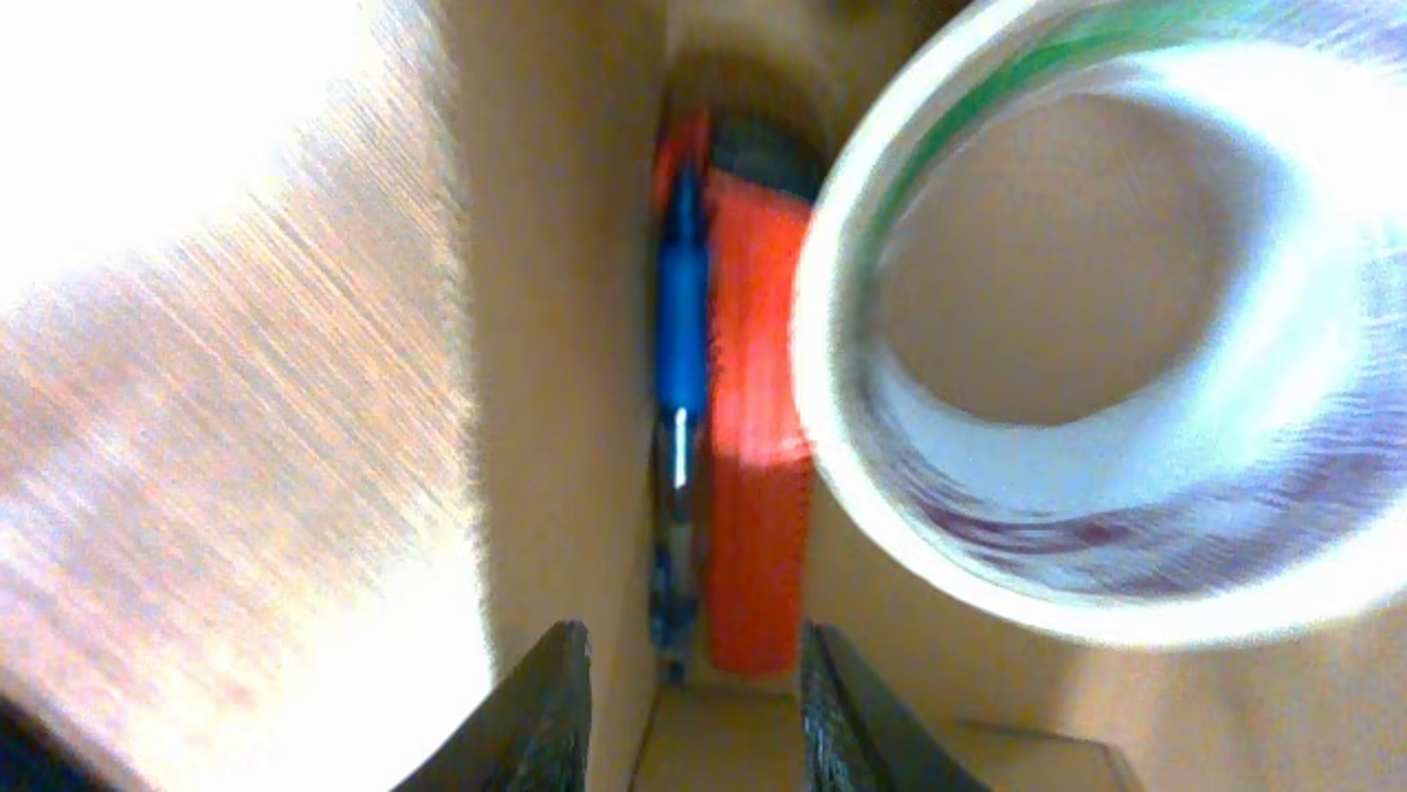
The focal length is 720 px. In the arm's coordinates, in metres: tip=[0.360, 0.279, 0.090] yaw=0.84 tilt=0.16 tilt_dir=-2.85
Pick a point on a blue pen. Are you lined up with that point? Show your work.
Blue pen: pixel (682, 320)
Spot straight below the gripper: (745, 432)
Error right in the picture ≈ -0.015 m
Error up in the picture ≈ 0.027 m
Picture right, in the arm's axes = (cos(yaw), sin(yaw)) = (cos(0.84), sin(0.84)) = (0.667, 0.745)
Picture up, in the arm's axes = (-sin(yaw), cos(yaw)) = (-0.745, 0.667)
Move = error right × picture right + error up × picture up = -0.015 × (0.667, 0.745) + 0.027 × (-0.745, 0.667) = (-0.030, 0.007) m
Goal = tip + move = (0.360, 0.279) + (-0.030, 0.007) = (0.330, 0.286) m
Distance to move = √((-0.030)² + 0.007²) = 0.031 m
Lined up (within 0.02 m)? 0.031 ≥ 0.02, so no
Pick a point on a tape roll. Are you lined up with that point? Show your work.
Tape roll: pixel (1179, 520)
Spot straight below the gripper: (745, 432)
Error right in the picture ≈ 0.077 m
Error up in the picture ≈ 0.005 m (as if seen from straight overhead; perspective puts the point's pixel below the landing spot)
Picture right, in the arm's axes = (cos(yaw), sin(yaw)) = (cos(0.84), sin(0.84)) = (0.667, 0.745)
Picture up, in the arm's axes = (-sin(yaw), cos(yaw)) = (-0.745, 0.667)
Move = error right × picture right + error up × picture up = 0.077 × (0.667, 0.745) + 0.005 × (-0.745, 0.667) = (0.048, 0.061) m
Goal = tip + move = (0.360, 0.279) + (0.048, 0.061) = (0.408, 0.340) m
Distance to move = √(0.048² + 0.061²) = 0.078 m
Lined up (within 0.02 m)? 0.078 ≥ 0.02, so no
